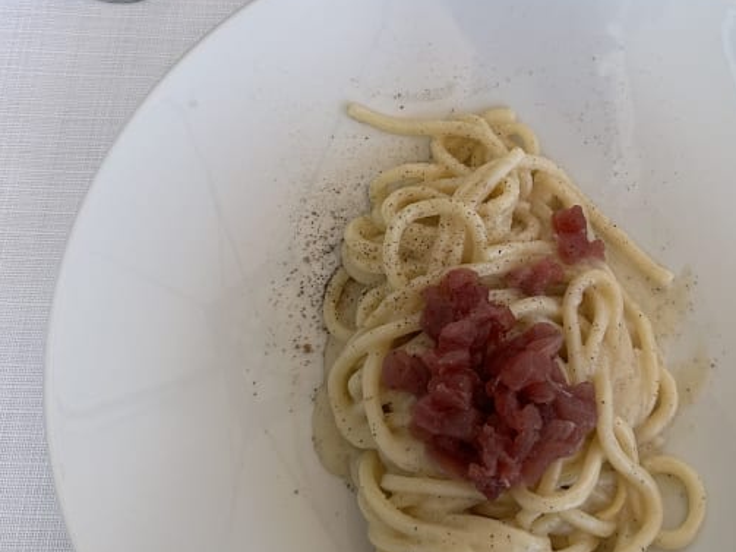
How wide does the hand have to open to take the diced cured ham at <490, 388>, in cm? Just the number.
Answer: 6.4
